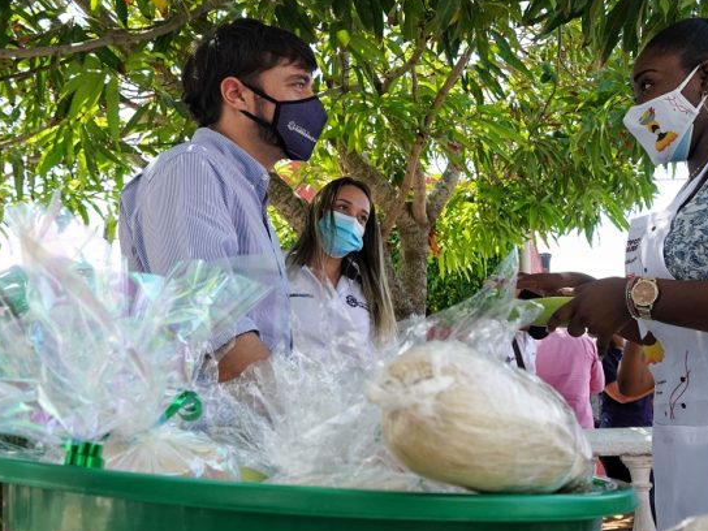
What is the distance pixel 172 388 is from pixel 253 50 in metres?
1.33

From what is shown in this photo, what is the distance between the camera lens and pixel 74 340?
2.76 feet

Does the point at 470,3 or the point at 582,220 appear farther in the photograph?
the point at 582,220

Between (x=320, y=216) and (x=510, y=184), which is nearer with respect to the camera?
(x=320, y=216)

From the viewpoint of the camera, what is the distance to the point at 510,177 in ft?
17.2

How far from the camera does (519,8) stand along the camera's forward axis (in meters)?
2.82

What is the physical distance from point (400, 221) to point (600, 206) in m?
1.32

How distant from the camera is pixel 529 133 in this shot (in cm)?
457

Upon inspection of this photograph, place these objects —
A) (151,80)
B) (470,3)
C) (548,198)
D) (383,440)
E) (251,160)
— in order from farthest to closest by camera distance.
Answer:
(548,198) > (151,80) > (470,3) > (251,160) > (383,440)

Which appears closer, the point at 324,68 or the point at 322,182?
the point at 324,68

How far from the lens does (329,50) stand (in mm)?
3503

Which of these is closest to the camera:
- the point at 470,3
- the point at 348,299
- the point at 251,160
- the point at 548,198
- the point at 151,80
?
the point at 251,160

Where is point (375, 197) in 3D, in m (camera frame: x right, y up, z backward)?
(0.12, 0.37, -4.73)

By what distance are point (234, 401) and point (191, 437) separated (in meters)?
0.14

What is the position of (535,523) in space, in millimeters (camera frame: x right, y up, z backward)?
(153, -218, -738)

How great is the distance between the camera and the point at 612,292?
141 cm

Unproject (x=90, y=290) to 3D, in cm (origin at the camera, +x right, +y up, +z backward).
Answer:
(-25, -2, -86)

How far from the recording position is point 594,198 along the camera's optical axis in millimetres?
4935

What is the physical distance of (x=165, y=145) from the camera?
3725mm

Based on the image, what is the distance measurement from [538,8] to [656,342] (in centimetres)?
111

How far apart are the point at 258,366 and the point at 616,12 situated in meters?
1.62

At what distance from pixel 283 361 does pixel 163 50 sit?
2.10 meters

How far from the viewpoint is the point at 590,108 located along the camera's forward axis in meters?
4.11
